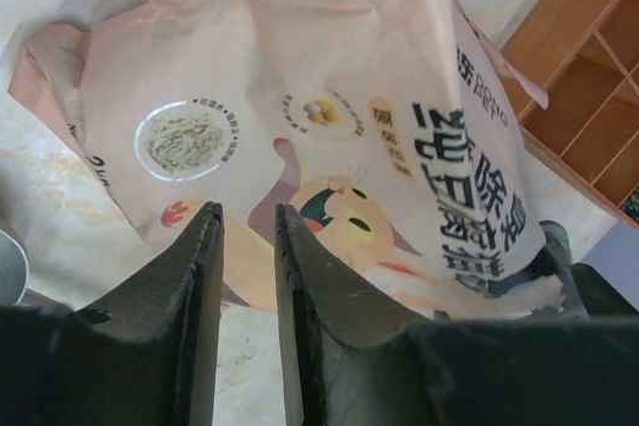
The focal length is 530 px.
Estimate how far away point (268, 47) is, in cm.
21.7
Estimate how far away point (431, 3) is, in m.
0.160
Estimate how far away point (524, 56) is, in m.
0.400
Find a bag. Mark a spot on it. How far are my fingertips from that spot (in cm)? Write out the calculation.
Where the fingertips would meet: at (248, 218), depth ~ 14.9 cm
Bag: at (263, 93), depth ~ 23.7 cm
Forward = object depth - fingertip depth = 23.7 - 14.9 = 8.8 cm
Right of the fingertips ~ 0.7 cm
Down from the fingertips ~ -4.4 cm
Distance = sqrt(forward**2 + right**2 + down**2) = sqrt(8.8**2 + 0.7**2 + (-4.4)**2) = 9.9 cm
